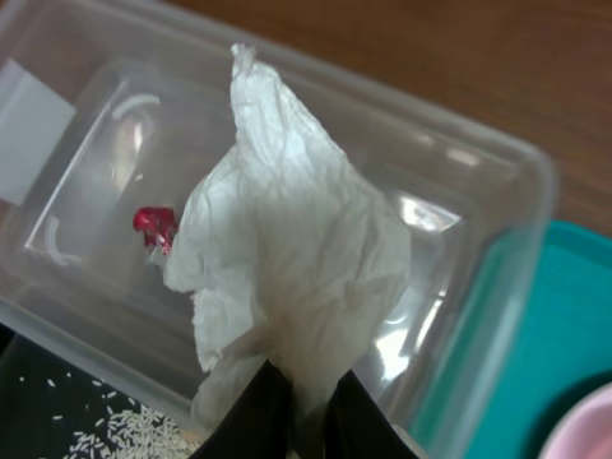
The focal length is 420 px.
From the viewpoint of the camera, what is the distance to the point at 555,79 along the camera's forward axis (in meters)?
0.322

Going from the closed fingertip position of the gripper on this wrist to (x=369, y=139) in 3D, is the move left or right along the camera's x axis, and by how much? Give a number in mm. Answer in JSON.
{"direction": "right", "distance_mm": 36}

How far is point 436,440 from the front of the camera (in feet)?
0.852

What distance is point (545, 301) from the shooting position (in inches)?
11.08

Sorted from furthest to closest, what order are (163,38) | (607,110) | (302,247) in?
(607,110)
(163,38)
(302,247)

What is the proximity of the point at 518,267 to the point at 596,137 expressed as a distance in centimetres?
18.7

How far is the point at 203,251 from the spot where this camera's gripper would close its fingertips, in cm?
3.8

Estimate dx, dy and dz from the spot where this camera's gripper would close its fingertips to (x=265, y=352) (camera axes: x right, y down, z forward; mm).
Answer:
(-9, -4, 6)

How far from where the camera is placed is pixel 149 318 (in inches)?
11.83

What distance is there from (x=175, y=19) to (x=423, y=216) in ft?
0.664

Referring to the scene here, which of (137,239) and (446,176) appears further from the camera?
(137,239)

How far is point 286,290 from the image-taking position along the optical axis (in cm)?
9.4

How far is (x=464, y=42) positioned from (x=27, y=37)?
0.317m

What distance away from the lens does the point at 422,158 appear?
22.8 centimetres

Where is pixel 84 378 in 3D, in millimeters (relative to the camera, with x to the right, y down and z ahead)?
(-158, 106, 294)

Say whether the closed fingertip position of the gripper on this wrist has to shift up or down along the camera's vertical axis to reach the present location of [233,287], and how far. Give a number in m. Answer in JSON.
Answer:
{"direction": "up", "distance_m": 0.020}

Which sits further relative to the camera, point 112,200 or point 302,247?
point 112,200

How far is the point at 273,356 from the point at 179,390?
22.3cm

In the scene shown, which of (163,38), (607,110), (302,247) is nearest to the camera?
(302,247)

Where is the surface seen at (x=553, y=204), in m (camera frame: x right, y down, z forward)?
(0.181, -0.018, 0.300)

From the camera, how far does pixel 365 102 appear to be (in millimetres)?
216

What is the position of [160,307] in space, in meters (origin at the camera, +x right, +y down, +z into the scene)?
(-0.107, 0.057, 0.302)

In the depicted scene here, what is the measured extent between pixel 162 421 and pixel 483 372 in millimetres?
218

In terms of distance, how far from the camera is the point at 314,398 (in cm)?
8.1

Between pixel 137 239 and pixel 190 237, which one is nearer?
pixel 190 237

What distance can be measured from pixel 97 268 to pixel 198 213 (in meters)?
0.252

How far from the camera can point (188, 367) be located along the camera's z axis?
289 mm
